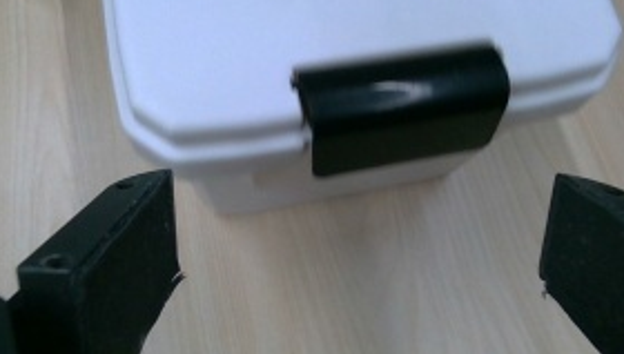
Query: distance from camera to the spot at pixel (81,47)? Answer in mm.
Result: 305 mm
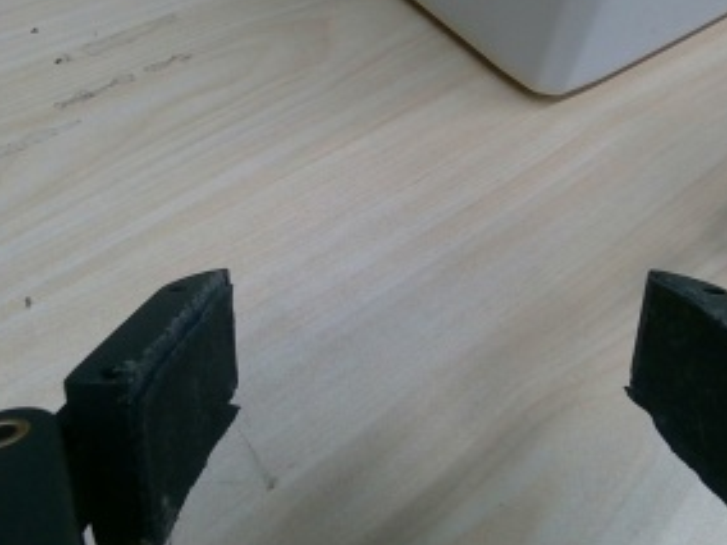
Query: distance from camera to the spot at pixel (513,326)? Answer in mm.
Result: 154 mm
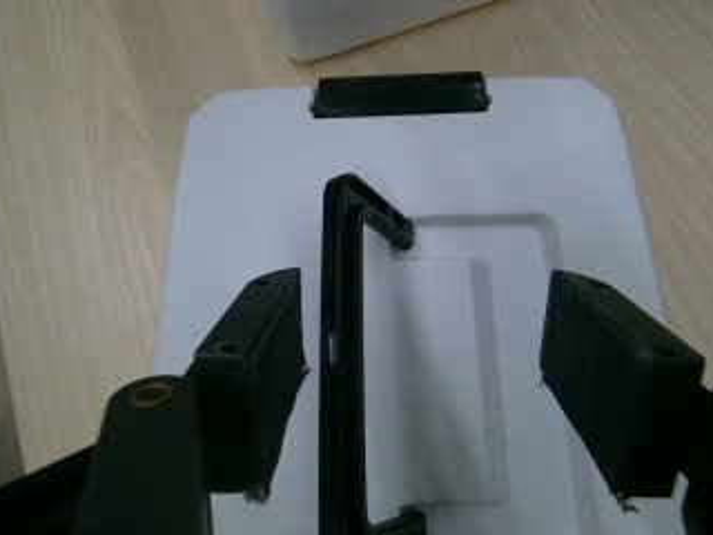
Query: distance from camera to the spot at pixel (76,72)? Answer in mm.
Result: 245 mm
